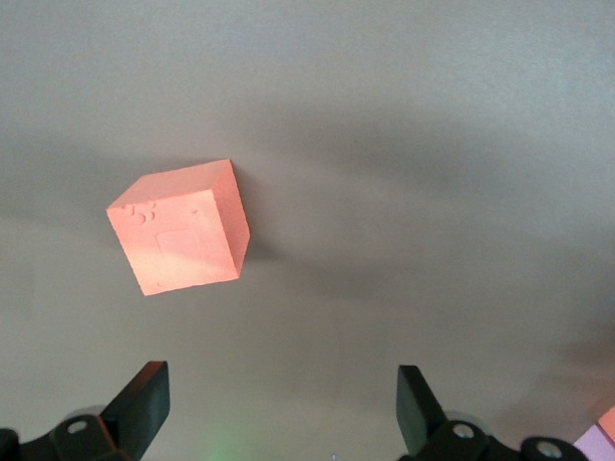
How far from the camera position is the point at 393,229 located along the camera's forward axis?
289 millimetres

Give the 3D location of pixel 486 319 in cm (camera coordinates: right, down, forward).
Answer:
(15.3, 7.7, 33.0)

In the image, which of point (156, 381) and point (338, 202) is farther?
point (338, 202)

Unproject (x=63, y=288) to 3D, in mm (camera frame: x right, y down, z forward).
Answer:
(-194, 46, 307)

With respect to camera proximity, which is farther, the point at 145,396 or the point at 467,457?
the point at 145,396

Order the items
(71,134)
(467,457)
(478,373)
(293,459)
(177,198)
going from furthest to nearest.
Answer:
(293,459)
(478,373)
(71,134)
(177,198)
(467,457)

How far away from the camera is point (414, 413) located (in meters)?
0.123

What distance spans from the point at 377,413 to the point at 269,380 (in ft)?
0.379

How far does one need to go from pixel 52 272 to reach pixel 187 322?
0.110 meters

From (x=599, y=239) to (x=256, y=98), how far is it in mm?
278

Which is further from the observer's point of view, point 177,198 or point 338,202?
point 338,202

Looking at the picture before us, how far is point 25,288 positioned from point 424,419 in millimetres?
323

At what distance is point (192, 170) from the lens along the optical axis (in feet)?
0.838

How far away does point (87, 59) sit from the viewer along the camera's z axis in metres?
0.234

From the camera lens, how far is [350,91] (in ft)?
0.807

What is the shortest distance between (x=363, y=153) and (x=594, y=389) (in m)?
0.336

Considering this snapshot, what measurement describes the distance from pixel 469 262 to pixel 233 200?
0.616ft

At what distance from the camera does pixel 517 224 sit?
0.951ft

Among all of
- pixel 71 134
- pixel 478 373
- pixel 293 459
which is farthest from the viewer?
pixel 293 459

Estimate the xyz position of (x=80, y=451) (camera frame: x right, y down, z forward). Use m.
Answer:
(-0.055, 0.054, 0.093)

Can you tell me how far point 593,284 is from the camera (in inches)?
12.45

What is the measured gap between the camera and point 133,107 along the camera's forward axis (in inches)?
9.73

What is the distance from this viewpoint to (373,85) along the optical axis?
244 mm
